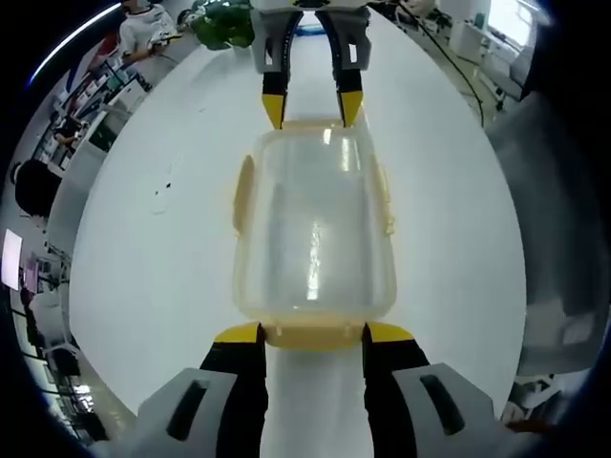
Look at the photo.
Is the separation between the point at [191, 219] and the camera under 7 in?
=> no
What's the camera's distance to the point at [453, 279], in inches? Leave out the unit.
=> 7.3
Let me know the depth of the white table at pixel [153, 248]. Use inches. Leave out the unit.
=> 10.0
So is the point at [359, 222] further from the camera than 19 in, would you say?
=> no
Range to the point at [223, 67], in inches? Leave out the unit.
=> 17.9
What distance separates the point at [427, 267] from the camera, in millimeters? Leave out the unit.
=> 196
